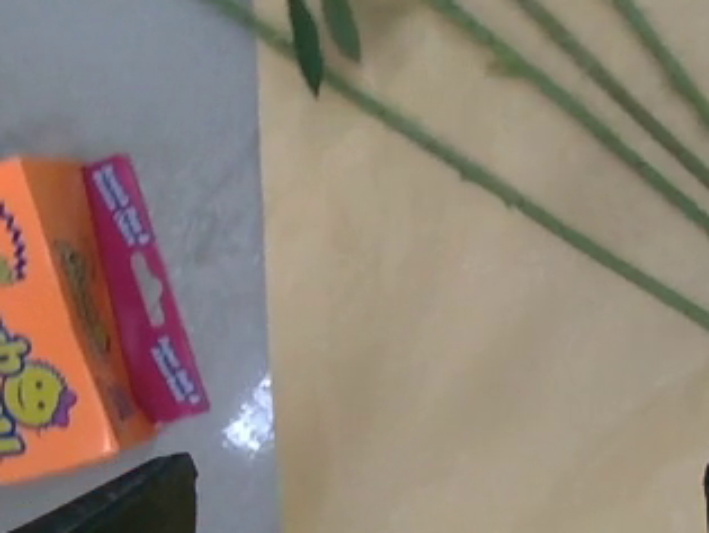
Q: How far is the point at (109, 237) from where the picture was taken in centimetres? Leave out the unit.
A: 34.2
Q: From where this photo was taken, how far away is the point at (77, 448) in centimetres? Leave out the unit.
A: 30.8
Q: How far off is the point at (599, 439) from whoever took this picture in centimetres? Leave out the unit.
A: 31.0
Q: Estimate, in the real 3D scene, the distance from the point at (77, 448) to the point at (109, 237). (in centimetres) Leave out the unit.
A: 7.9
